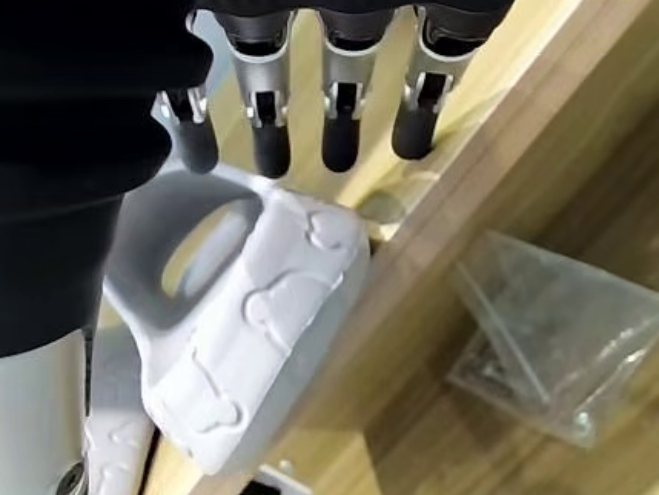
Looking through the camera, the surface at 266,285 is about 13 centimetres away.
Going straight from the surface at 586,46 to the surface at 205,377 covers 13 centimetres.
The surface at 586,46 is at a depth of 13 centimetres.
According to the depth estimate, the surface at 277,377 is 12 centimetres from the camera.
